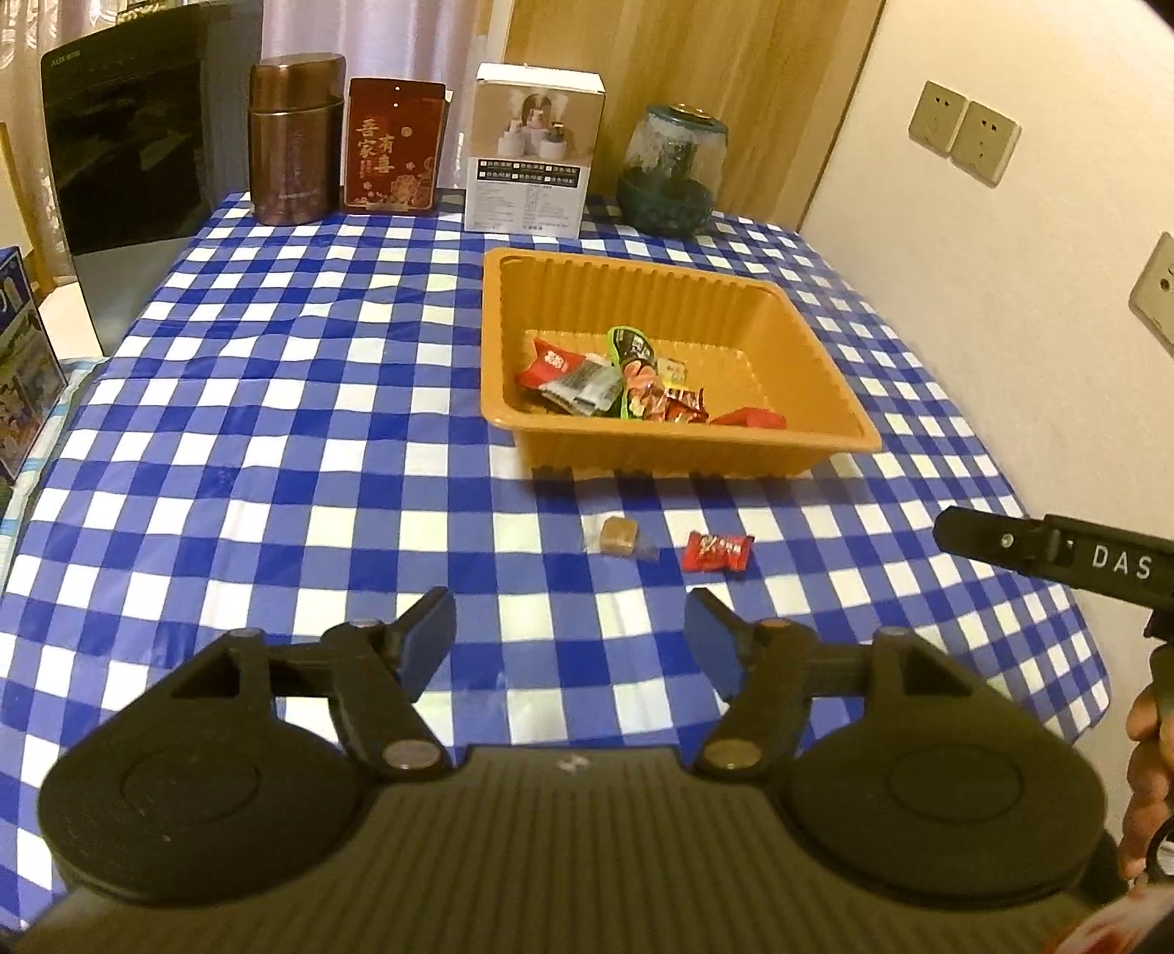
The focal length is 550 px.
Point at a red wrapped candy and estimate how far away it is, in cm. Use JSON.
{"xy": [720, 551], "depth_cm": 31.4}
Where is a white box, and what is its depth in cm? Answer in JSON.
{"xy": [535, 150], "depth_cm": 50.6}
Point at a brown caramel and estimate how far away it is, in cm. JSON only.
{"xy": [621, 533], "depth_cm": 31.8}
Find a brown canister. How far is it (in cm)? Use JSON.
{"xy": [296, 139], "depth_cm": 45.2}
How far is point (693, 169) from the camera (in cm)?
57.2
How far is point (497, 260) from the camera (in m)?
0.406
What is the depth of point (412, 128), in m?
0.491
